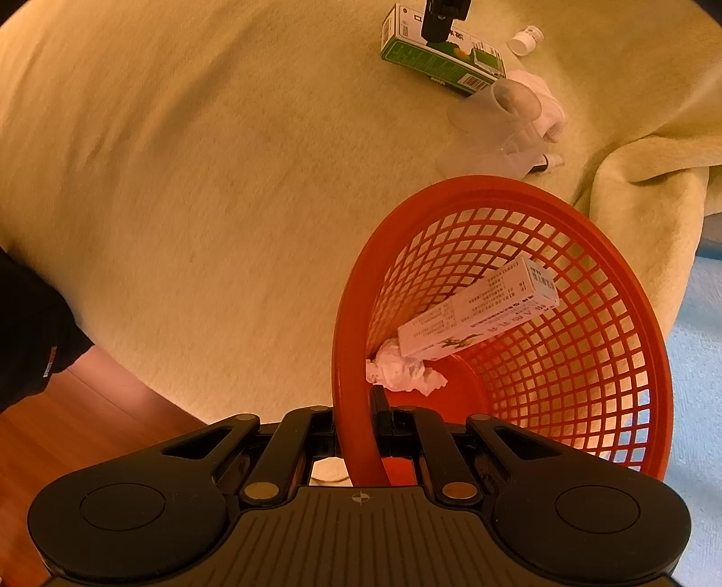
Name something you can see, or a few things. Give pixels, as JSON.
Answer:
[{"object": "crumpled tissue", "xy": [406, 373]}, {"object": "orange basket", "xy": [586, 361]}, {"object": "white carton", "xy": [478, 312]}]

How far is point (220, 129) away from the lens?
219mm

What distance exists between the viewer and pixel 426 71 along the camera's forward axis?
24.2cm

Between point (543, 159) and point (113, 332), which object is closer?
point (113, 332)

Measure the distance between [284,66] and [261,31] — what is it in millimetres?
45

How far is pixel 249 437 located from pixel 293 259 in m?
0.193

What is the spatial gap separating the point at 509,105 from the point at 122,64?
1.088 feet

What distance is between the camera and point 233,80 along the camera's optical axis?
8.36 inches

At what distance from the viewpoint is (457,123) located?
0.896 ft

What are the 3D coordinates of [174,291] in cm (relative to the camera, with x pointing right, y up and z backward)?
(-14.7, 0.7, -23.1)

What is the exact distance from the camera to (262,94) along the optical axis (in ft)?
0.732

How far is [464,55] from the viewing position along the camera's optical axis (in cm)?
22.4

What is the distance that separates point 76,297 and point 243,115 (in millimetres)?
207

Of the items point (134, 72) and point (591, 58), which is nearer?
point (134, 72)

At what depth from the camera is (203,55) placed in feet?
0.651

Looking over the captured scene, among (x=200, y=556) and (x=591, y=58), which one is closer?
(x=200, y=556)

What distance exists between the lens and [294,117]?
0.235m

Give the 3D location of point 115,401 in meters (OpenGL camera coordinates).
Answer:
(-0.611, -0.249, -0.634)
